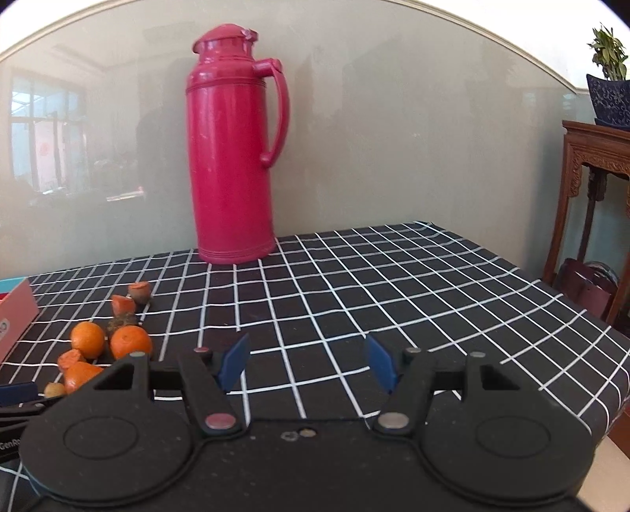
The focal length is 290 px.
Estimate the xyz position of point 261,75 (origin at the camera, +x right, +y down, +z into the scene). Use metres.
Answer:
(-0.067, -0.273, 0.347)

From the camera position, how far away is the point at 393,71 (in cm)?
49.0

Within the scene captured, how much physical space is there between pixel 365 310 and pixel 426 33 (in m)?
0.63

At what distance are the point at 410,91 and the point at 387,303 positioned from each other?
47.7cm

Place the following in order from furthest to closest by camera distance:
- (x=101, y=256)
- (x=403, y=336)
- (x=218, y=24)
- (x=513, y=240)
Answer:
(x=513, y=240), (x=101, y=256), (x=218, y=24), (x=403, y=336)

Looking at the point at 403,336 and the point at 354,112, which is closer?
the point at 403,336

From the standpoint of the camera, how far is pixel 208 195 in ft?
1.33

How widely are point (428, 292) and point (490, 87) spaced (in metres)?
0.64

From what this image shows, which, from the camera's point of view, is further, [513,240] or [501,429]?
[513,240]

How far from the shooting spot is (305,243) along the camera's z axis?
0.51 metres

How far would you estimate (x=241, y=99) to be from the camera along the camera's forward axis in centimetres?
35.5

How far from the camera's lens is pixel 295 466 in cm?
4.4

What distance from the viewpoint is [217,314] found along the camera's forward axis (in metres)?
0.31

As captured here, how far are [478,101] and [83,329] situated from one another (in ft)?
2.85

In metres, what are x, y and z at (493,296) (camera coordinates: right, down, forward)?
(0.230, 0.035, 0.313)

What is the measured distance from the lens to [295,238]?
0.54 meters

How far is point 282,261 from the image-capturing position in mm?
439

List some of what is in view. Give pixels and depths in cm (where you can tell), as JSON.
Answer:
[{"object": "wooden stand", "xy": [591, 189]}, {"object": "fruits", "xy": [130, 341], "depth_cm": 20.9}]
